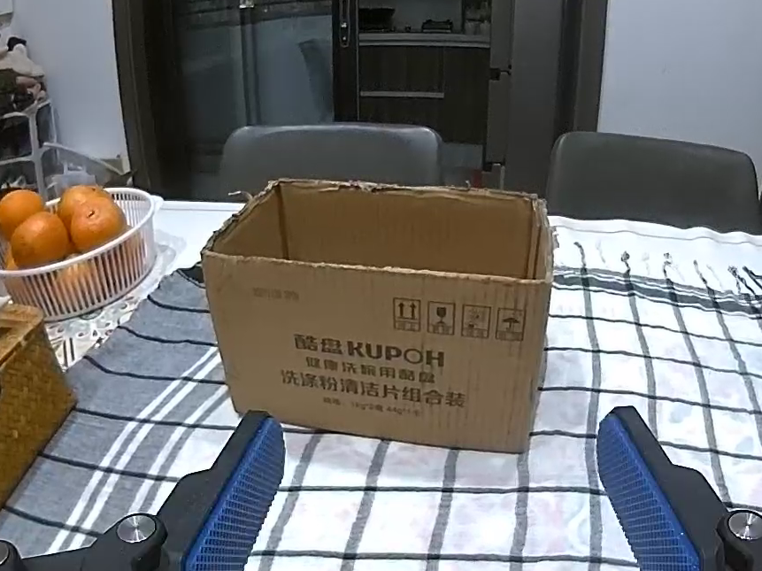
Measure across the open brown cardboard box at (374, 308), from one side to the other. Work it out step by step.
True size ≈ 20.4 cm
Edges: (362, 436), (386, 184)
Apparent size = sqrt((386 - 362)^2 + (436 - 184)^2) = 253 px
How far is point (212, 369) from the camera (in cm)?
46.1
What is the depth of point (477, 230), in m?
0.46
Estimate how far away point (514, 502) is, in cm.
34.5
